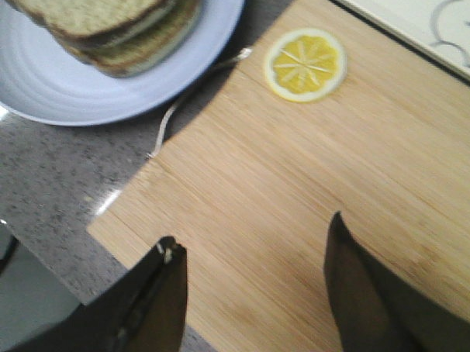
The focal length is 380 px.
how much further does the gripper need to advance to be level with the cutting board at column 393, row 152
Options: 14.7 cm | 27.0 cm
14.7 cm

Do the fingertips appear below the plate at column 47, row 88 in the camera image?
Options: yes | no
yes

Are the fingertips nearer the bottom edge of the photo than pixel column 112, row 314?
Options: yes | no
no

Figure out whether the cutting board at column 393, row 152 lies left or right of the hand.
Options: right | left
right

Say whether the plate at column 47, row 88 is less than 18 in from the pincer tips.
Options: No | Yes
Yes

